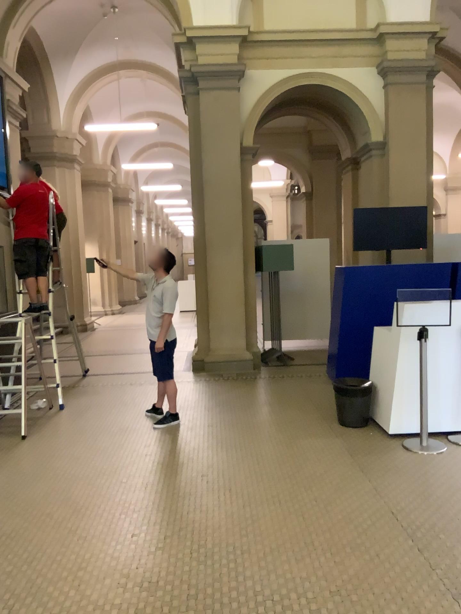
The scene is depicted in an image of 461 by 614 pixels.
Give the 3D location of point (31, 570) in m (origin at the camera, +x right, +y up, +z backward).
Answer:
(-1.04, -1.39, -2.68)

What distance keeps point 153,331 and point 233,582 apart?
9.11 ft

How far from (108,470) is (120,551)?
116 centimetres

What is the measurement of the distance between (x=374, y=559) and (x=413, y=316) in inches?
89.3

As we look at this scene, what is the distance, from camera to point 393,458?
3990 millimetres

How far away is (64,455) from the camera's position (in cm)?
423

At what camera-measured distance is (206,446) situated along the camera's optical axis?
14.3ft

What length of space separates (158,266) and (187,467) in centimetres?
189

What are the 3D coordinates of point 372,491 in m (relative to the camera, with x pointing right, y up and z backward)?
(0.93, -1.24, -3.41)

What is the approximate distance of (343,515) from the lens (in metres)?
3.11

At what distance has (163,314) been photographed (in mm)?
4879

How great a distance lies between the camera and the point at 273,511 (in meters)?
3.19

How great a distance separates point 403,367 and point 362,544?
5.93 feet

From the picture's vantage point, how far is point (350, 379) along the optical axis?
4.84 m

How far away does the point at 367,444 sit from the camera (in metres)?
4.31

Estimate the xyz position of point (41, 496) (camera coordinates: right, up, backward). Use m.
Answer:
(-1.30, -1.31, -3.52)

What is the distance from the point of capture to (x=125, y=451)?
4.31 metres
